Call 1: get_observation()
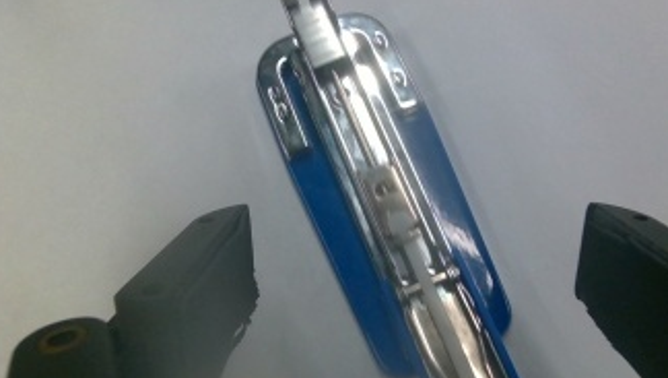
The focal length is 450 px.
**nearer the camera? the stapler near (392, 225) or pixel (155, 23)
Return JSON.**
{"estimate": "stapler near (392, 225)"}

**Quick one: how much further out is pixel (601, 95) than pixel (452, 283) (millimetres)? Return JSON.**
{"estimate_mm": 38}

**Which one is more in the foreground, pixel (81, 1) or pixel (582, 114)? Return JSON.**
{"estimate": "pixel (582, 114)"}

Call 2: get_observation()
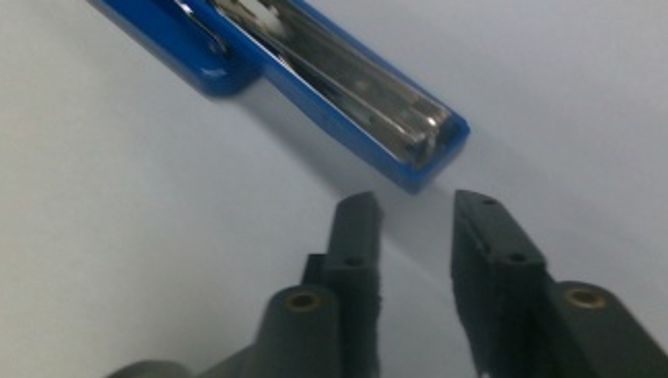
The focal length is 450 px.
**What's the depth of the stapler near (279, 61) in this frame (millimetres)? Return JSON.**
{"estimate_mm": 131}

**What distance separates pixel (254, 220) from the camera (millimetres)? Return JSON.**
{"estimate_mm": 145}

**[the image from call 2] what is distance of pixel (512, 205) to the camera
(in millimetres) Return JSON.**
{"estimate_mm": 141}

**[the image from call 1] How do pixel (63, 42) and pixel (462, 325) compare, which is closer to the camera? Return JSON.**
{"estimate": "pixel (462, 325)"}

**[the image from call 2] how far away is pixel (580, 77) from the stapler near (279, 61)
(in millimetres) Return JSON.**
{"estimate_mm": 112}

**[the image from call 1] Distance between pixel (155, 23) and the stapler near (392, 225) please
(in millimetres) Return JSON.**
{"estimate_mm": 144}

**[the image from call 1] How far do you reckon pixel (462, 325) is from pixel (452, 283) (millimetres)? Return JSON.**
{"estimate_mm": 11}

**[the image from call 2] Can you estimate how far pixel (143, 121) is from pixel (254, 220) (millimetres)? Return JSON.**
{"estimate_mm": 57}

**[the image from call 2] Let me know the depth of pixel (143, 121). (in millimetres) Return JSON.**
{"estimate_mm": 164}

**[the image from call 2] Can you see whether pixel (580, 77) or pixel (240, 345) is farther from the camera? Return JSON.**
{"estimate": "pixel (580, 77)"}

